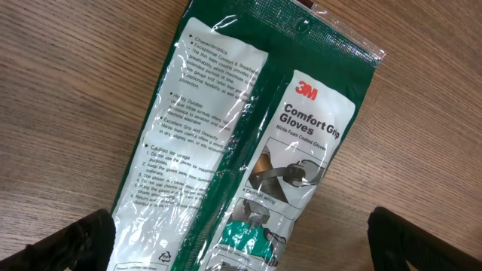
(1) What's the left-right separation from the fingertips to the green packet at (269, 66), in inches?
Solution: About 0.7in right.
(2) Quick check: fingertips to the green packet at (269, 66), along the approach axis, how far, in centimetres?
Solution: Roughly 8.5cm ahead of the tips.
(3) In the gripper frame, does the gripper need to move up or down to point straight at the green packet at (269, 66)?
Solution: You'd move up.
